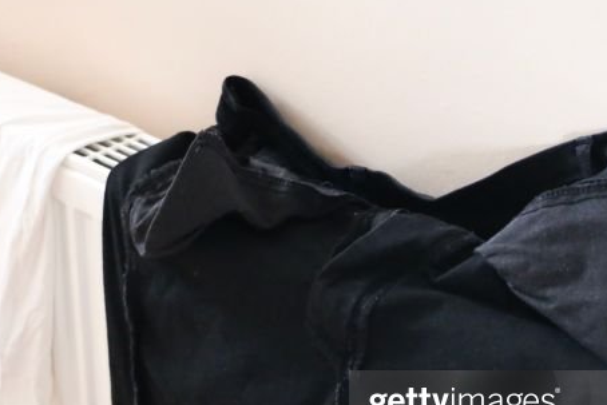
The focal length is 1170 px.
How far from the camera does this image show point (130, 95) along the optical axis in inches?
42.1

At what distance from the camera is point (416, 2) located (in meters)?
0.82

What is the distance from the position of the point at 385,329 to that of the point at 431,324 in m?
0.03

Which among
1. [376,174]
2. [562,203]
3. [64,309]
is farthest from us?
[64,309]

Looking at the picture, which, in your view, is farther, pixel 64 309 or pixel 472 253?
pixel 64 309

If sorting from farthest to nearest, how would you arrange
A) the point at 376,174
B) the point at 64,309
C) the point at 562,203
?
the point at 64,309
the point at 376,174
the point at 562,203

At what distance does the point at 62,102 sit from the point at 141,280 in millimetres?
235

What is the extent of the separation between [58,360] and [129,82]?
27cm

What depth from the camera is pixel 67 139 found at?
98 cm

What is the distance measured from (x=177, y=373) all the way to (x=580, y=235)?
348mm

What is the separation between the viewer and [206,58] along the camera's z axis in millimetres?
979

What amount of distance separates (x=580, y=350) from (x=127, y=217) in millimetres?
361

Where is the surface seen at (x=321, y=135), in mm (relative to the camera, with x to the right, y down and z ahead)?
(14, -52, 930)

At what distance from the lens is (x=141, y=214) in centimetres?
86

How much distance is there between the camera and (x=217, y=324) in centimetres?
86

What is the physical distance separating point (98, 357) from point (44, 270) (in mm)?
93

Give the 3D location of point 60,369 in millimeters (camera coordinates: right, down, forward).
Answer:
(-229, 158, 1083)

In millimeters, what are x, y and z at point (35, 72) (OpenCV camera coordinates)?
(-265, -128, 1148)

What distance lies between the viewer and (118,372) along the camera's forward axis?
96 centimetres

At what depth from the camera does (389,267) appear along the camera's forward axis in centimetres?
75

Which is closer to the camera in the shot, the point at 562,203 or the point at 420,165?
the point at 562,203

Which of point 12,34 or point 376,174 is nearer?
point 376,174

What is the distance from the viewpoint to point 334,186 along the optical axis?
882 millimetres
